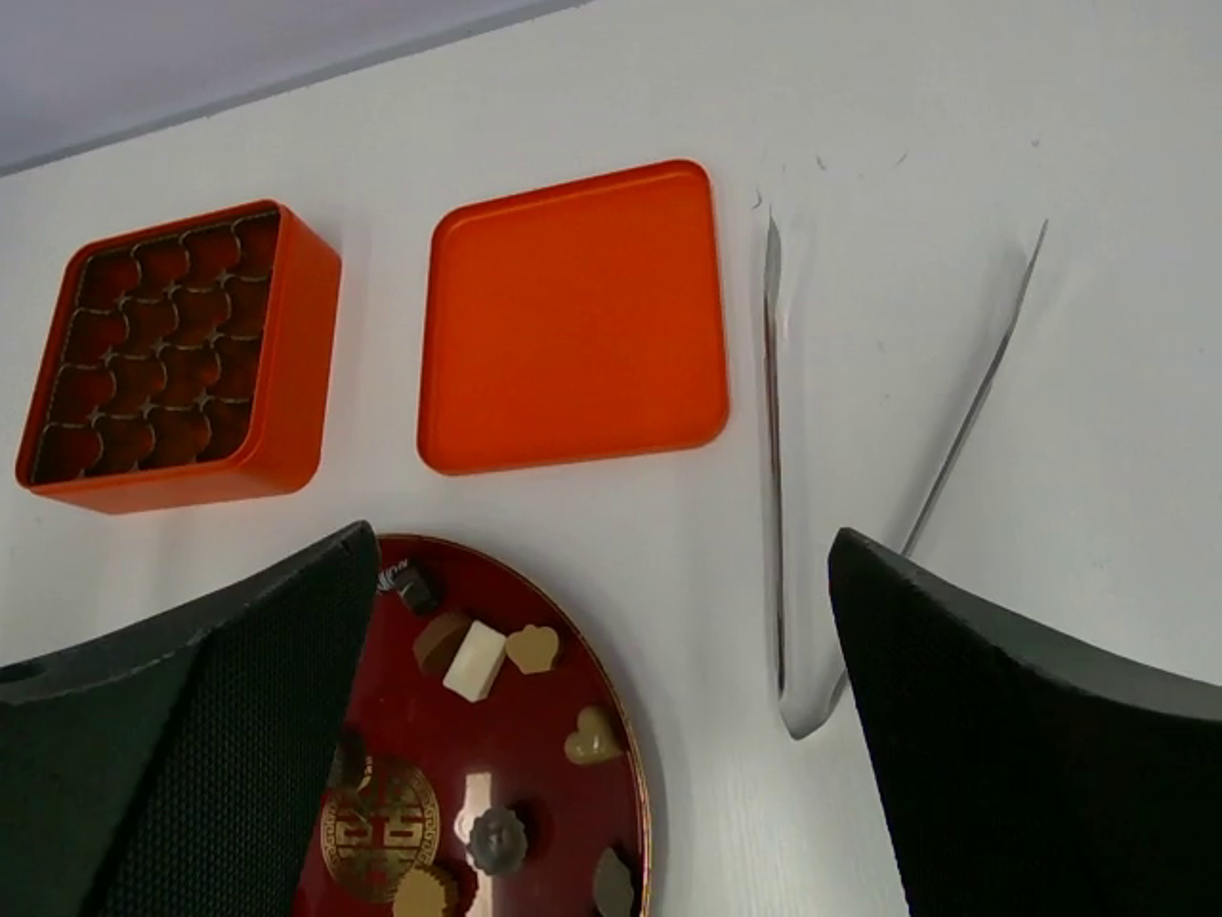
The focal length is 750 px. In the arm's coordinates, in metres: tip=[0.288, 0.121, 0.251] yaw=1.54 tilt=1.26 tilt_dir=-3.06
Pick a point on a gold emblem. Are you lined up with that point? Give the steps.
Gold emblem: at (379, 826)
Going straight down, the gripper lands at: (759, 663)
Gap right in the picture: about -0.200 m
Gap up in the picture: about -0.079 m
Picture right, in the arm's axes = (cos(yaw), sin(yaw)) = (cos(1.54), sin(1.54)) = (0.031, 1.000)
Picture up, in the arm's axes = (-sin(yaw), cos(yaw)) = (-1.000, 0.031)
Move = gap right * picture right + gap up * picture up = -0.200 * (0.031, 1.000) + (-0.079) * (-1.000, 0.031) = (0.073, -0.202) m
New position = tip + move = (0.288, 0.121) + (0.073, -0.202) = (0.361, -0.081) m
Length of the move = sqrt(0.073^2 + (-0.202)^2) = 0.215 m
Lined up (within 0.02 m)? 0.215 >= 0.02, so no
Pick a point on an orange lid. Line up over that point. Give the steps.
Orange lid: at (575, 339)
Going straight down, the gripper lands at: (759, 663)
Gap right in the picture: about -0.097 m
Gap up in the picture: about 0.189 m
Picture right, in the arm's axes = (cos(yaw), sin(yaw)) = (cos(1.54), sin(1.54)) = (0.031, 1.000)
Picture up, in the arm's axes = (-sin(yaw), cos(yaw)) = (-1.000, 0.031)
Move = gap right * picture right + gap up * picture up = -0.097 * (0.031, 1.000) + 0.189 * (-1.000, 0.031) = (-0.192, -0.091) m
New position = tip + move = (0.288, 0.121) + (-0.192, -0.091) = (0.096, 0.030) m
Length of the move = sqrt((-0.192)^2 + (-0.091)^2) = 0.212 m
Lined up before moving (within 0.02 m)? 0.212 >= 0.02, so no
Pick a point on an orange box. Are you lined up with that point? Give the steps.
Orange box: at (180, 390)
Going straight down, the gripper lands at: (759, 663)
Gap right in the picture: about -0.346 m
Gap up in the picture: about 0.168 m
Picture right, in the arm's axes = (cos(yaw), sin(yaw)) = (cos(1.54), sin(1.54)) = (0.031, 1.000)
Picture up, in the arm's axes = (-sin(yaw), cos(yaw)) = (-1.000, 0.031)
Move = gap right * picture right + gap up * picture up = -0.346 * (0.031, 1.000) + 0.168 * (-1.000, 0.031) = (-0.179, -0.341) m
New position = tip + move = (0.288, 0.121) + (-0.179, -0.341) = (0.109, -0.220) m
Length of the move = sqrt((-0.179)^2 + (-0.341)^2) = 0.385 m
Lined up (within 0.02 m)? 0.385 >= 0.02, so no
